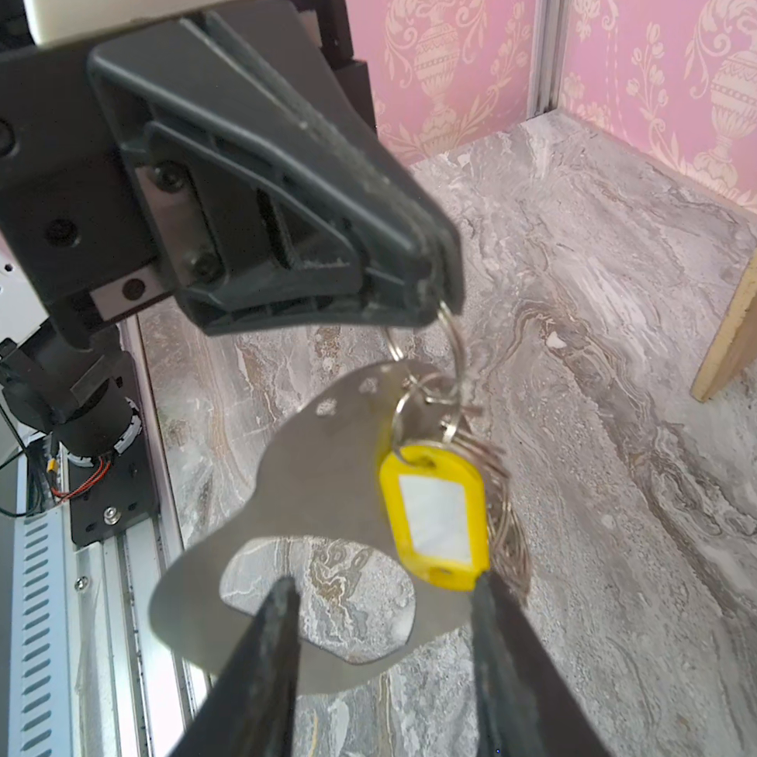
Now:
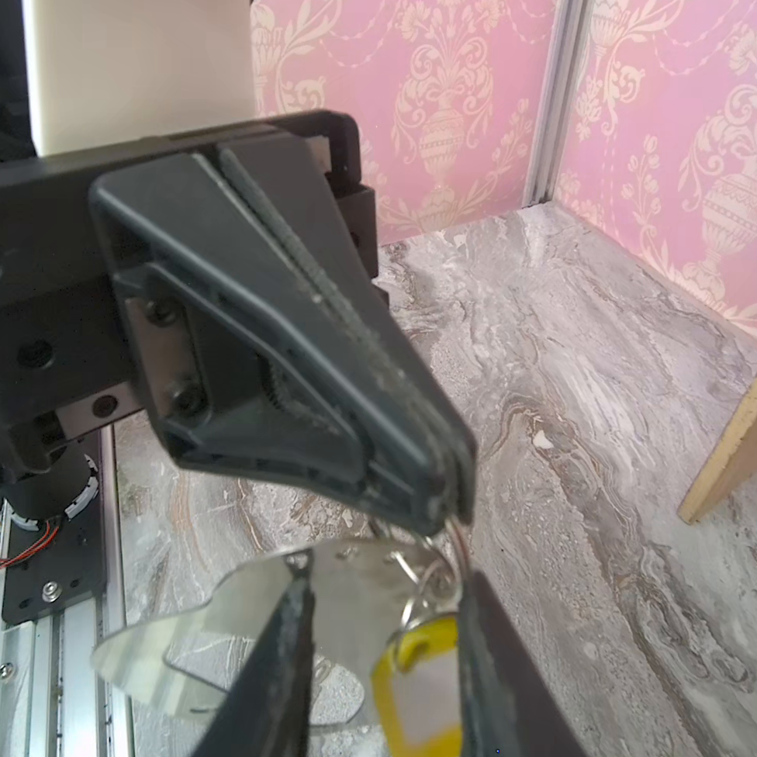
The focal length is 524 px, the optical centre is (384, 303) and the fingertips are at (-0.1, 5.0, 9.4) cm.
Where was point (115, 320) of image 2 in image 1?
[129, 196]
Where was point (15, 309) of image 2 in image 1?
[37, 184]
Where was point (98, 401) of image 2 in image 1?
[127, 284]
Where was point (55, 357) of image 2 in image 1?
[81, 236]
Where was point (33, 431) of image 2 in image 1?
[73, 313]
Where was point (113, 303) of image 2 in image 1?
[125, 176]
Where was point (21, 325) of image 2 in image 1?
[44, 202]
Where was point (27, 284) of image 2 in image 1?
[44, 157]
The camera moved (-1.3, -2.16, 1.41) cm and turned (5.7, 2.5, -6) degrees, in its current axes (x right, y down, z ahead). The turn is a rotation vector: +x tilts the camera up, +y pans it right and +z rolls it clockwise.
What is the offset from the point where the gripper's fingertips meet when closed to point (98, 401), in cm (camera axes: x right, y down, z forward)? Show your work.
In image 1: (127, 284)
Lens distortion: small, but non-square pixels can throw off triangulation
Estimated depth ≈ 12.9 cm
Right of the camera = (x - centre x) * depth / focal length = (98 - 384) * 12.9 / 524 = -7.0 cm
Down from the camera = (y - centre y) * depth / focal length = (401 - 303) * 12.9 / 524 = 2.4 cm
From the fingertips = (right, down, depth) - fingertips = (-7.0, 2.4, 12.9) - (-0.1, 5.0, 9.4) = (-6.9, -2.6, 3.5) cm
Is that point where the fingertips would close? no
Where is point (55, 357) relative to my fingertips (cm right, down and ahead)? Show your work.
In image 1: (81, 236)
Lens distortion: small, but non-square pixels can throw off triangulation
Estimated depth ≈ 11.5 cm
Right of the camera = (x - centre x) * depth / focal length = (55 - 384) * 11.5 / 524 = -7.2 cm
Down from the camera = (y - centre y) * depth / focal length = (357 - 303) * 11.5 / 524 = 1.2 cm
From the fingertips = (right, down, depth) - fingertips = (-7.2, 1.2, 11.5) - (-0.1, 5.0, 9.4) = (-7.1, -3.8, 2.1) cm
Is that point where the fingertips would close? no
